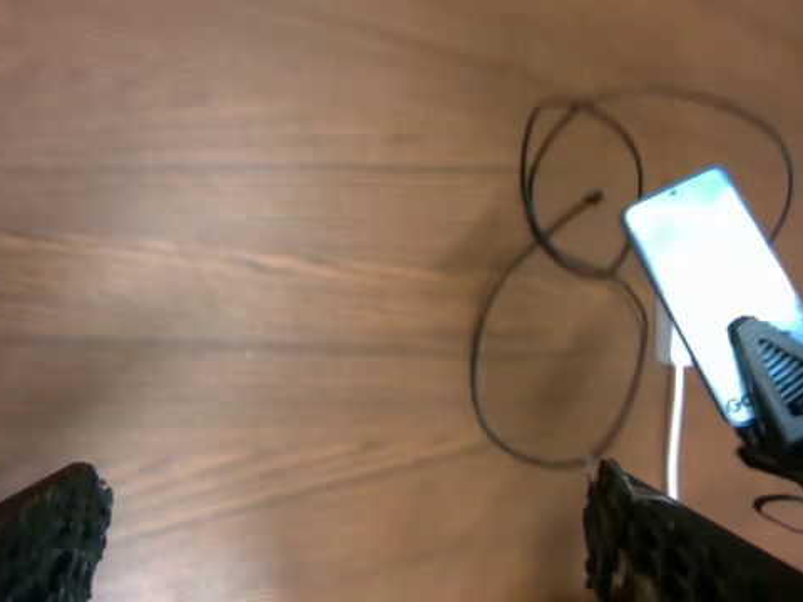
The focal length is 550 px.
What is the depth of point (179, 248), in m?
0.421
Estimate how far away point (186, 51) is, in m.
0.419
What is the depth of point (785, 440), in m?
0.325
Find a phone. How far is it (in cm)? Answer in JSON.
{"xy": [700, 243], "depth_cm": 36.3}
